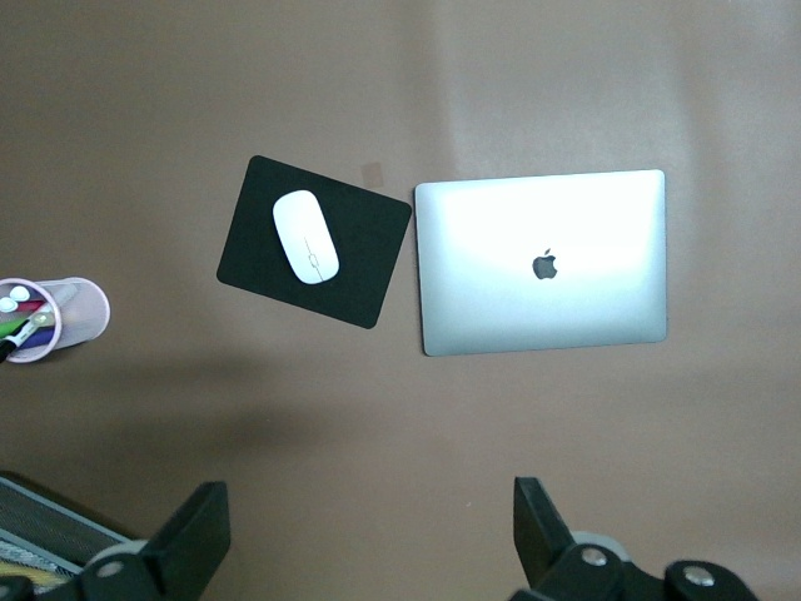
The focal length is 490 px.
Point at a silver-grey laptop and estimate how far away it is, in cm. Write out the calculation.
Location: (548, 262)
Endpoints: (420, 270), (665, 255)
Size in the image = √((665 - 420)² + (270 - 255)²) = 245 px
Real size ≈ 30.1 cm
Distance = focal length · real size / size in the image = 490 · 30.1 / 245 = 60.2 cm
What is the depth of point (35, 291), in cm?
51.7
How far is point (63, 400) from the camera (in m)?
0.621
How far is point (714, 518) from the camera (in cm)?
63.1
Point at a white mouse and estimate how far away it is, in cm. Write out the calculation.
Location: (307, 243)
Endpoints: (289, 193), (321, 282)
Size in the image = √((321 - 289)² + (282 - 193)²) = 95 px
Real size ≈ 11.3 cm
Distance = focal length · real size / size in the image = 490 · 11.3 / 95 = 58.3 cm
